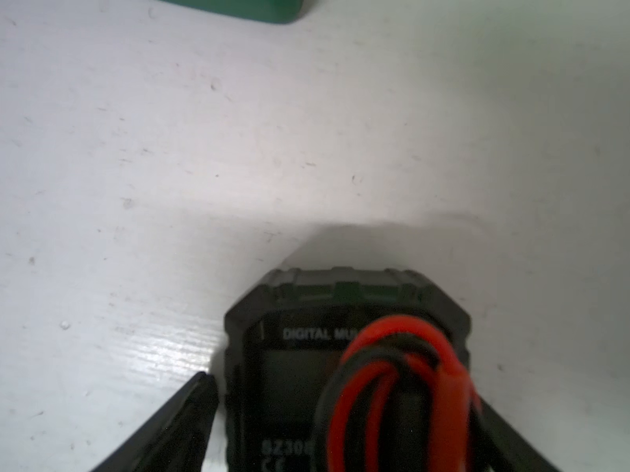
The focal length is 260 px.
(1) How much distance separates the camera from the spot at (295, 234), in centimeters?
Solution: 9.3 cm
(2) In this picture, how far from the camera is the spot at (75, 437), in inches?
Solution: 3.9 in
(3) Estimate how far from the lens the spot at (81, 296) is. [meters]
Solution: 0.096 m
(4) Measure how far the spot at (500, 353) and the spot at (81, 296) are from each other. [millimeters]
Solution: 152 mm
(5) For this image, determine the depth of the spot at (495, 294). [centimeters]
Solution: 9.4 cm
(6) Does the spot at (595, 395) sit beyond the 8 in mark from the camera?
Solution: No
